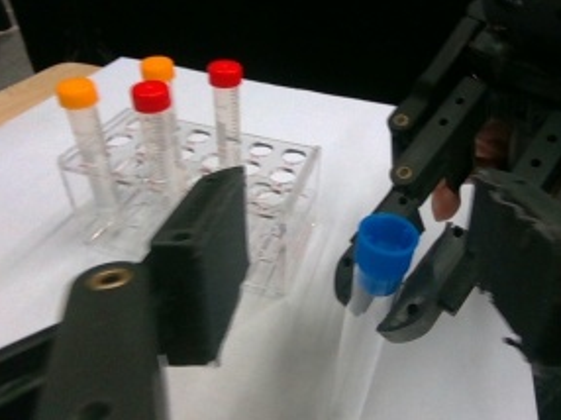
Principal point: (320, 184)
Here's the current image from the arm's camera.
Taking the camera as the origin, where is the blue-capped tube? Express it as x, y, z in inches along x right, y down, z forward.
(0.7, 0.5, 4.7)

